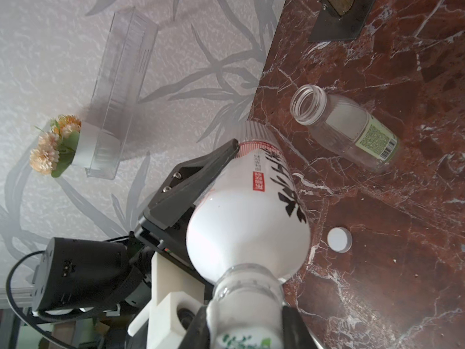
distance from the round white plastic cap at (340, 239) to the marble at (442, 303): 14.5 centimetres
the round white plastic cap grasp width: 4.2 centimetres
